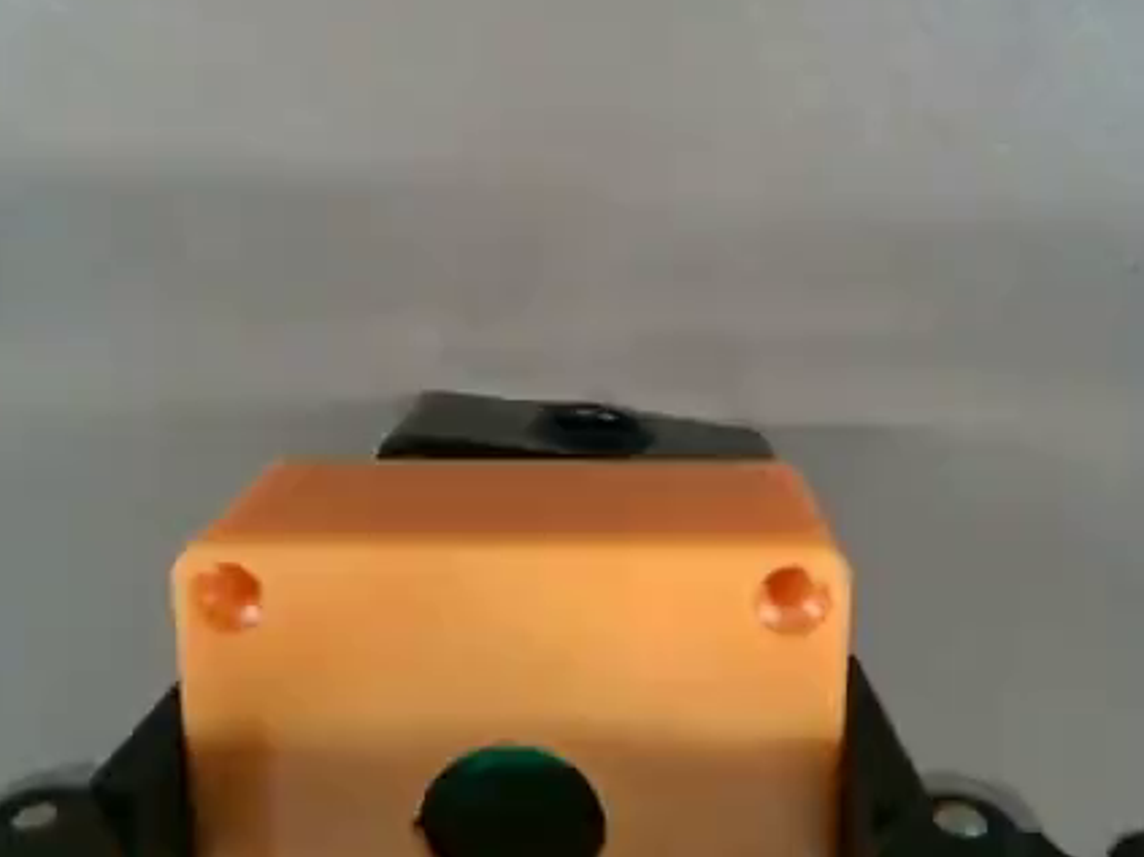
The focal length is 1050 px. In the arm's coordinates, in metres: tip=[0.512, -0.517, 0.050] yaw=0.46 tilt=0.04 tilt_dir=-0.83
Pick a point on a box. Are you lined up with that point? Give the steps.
Box: at (515, 758)
Where the gripper would land: (536, 679)
Error right in the image: about 0.000 m
Error up in the image: about 0.009 m, after correcting for the viewing angle (in raw pixels, the point is below the landing spot)
Image right, in the arm's axes = (cos(yaw), sin(yaw)) = (cos(0.46), sin(0.46)) = (0.896, 0.444)
Image up, in the arm's axes = (-sin(yaw), cos(yaw)) = (-0.444, 0.896)
Move = error right * image right + error up * image up = 0.000 * (0.896, 0.444) + 0.009 * (-0.444, 0.896) = (-0.004, 0.008) m
Target = tip + move = (0.512, -0.517) + (-0.004, 0.008) = (0.508, -0.509) m
Distance to move = sqrt((-0.004)^2 + 0.008^2) = 0.009 m
Lined up (within 0.02 m)? 0.009 < 0.02, so yes
